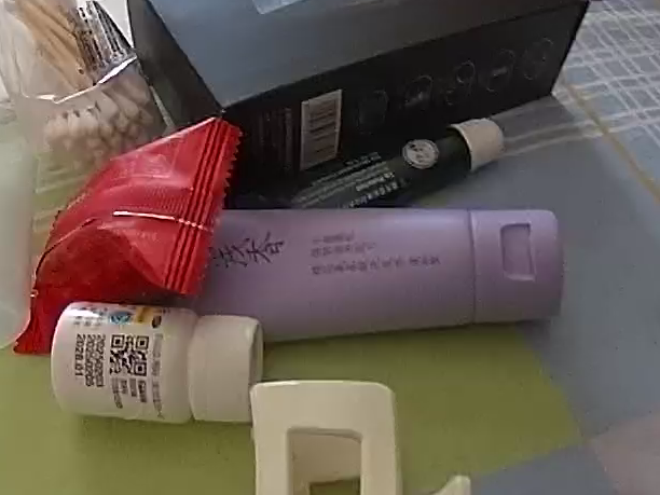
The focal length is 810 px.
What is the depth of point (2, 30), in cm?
21.4
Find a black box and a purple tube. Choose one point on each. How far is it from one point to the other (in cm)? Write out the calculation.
Black box: at (344, 30), depth ≈ 20.8 cm
Purple tube: at (308, 273), depth ≈ 19.1 cm
Difference in the image plane ≈ 7.0 cm
Depth difference = 20.8 - 19.1 = 1.7 cm
Straight-line distance = √(difference in the image plane² + depth difference²) = √(7.0² + 1.7²) = 7.2 cm
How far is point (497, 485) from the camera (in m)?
0.184
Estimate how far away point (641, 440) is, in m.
0.191
